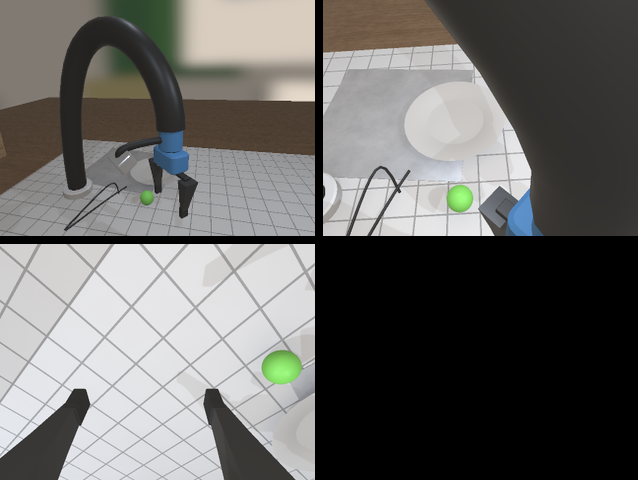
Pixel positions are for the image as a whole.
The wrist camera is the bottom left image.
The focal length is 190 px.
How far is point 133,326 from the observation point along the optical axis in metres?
0.229

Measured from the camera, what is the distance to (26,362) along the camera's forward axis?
10.16 inches

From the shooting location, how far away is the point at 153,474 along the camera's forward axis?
1.163 feet

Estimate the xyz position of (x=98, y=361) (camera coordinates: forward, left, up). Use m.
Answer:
(0.252, 0.076, 0.000)

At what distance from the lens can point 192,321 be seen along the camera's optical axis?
0.730 ft

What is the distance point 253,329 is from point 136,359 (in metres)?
0.144

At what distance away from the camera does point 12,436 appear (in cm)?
32.4

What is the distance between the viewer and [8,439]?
328 millimetres

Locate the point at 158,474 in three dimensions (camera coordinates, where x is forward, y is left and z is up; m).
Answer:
(0.354, -0.002, -0.220)

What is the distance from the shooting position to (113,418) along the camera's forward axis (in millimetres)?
294

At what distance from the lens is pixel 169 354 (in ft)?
0.794

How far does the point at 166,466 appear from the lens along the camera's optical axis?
341 mm

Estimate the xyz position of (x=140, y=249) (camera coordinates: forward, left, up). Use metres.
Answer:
(0.196, 0.016, 0.106)

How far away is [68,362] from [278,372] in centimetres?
25.2
